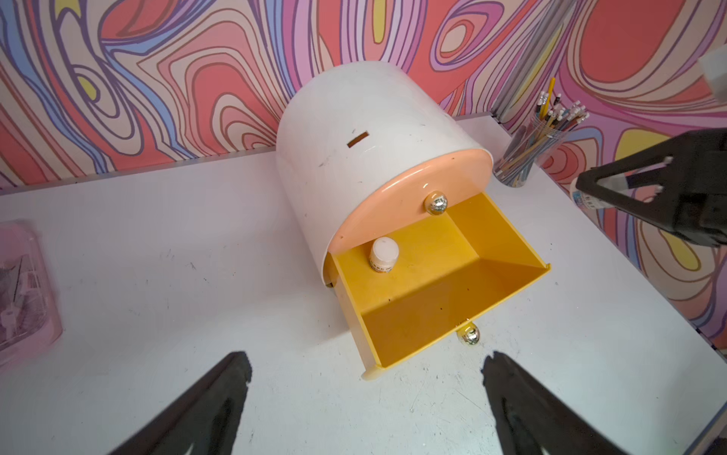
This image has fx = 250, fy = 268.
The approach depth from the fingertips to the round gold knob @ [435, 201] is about 16.9 centimeters.
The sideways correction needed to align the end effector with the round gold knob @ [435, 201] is 6.9 centimeters to the right.
